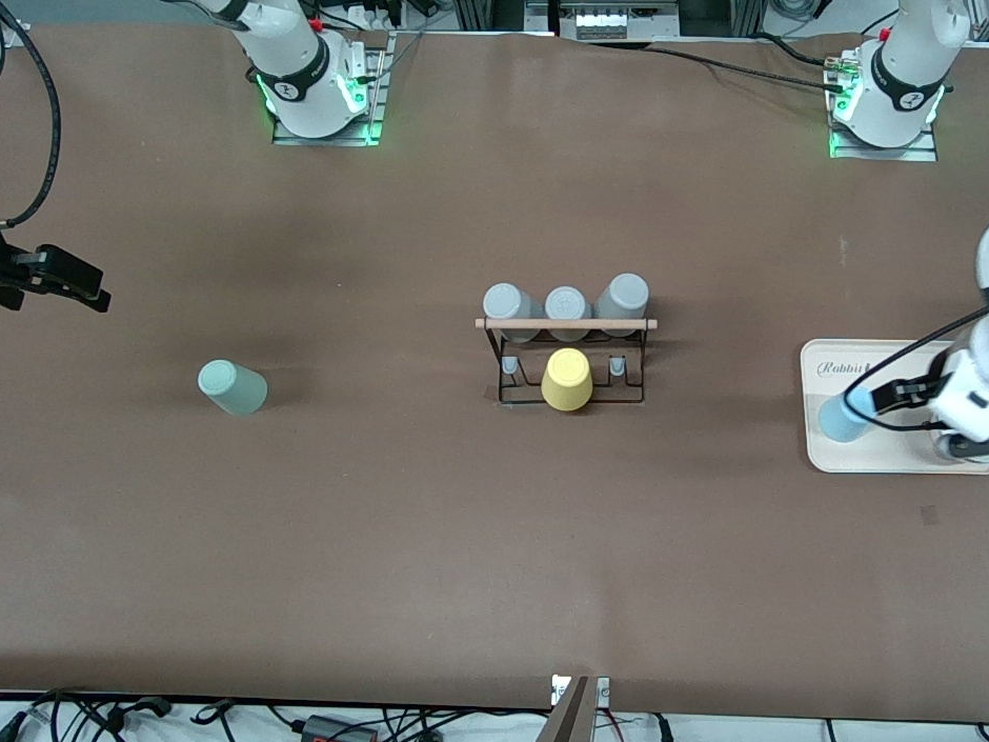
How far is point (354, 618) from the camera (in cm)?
99.8
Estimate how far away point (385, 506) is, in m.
1.051
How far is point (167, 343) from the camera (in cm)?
113.8
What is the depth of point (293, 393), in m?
1.111
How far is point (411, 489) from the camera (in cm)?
106.2
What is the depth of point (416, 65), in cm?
132.4
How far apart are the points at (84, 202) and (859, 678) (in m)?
1.507
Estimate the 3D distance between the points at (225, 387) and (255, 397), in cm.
6.3
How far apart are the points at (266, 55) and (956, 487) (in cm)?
128.6
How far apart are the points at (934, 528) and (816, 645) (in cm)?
25.6
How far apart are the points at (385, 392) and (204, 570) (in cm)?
36.9
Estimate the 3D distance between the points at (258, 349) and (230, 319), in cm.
7.8
